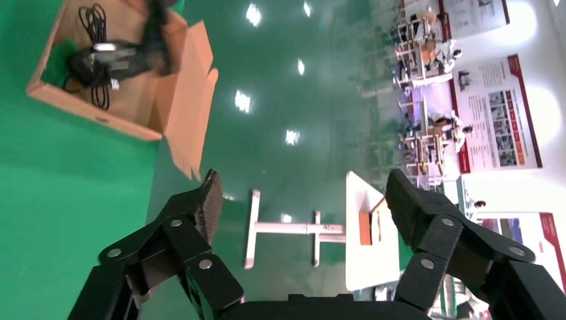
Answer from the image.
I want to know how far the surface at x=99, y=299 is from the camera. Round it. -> About 3 inches from the camera.
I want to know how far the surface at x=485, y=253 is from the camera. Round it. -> About 4 inches from the camera.
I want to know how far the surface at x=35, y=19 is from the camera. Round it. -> About 16 inches from the camera.
